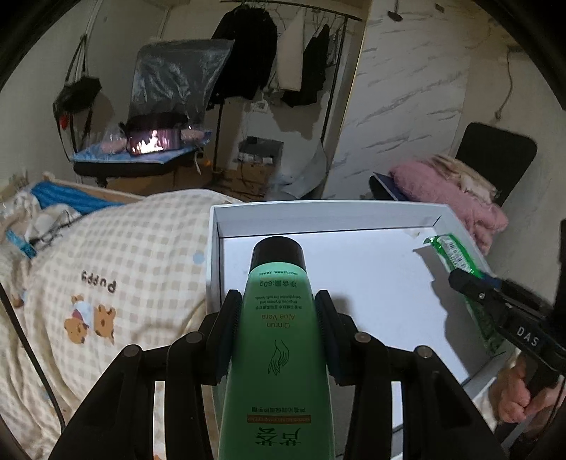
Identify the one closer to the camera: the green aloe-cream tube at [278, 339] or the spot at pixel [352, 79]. the green aloe-cream tube at [278, 339]
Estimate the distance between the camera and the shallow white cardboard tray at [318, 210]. 0.173 meters
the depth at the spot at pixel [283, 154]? 1.542 meters
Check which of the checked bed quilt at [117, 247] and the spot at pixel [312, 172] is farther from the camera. the spot at pixel [312, 172]
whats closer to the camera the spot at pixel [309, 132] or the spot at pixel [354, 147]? the spot at pixel [354, 147]
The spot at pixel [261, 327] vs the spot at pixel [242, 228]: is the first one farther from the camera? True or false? false
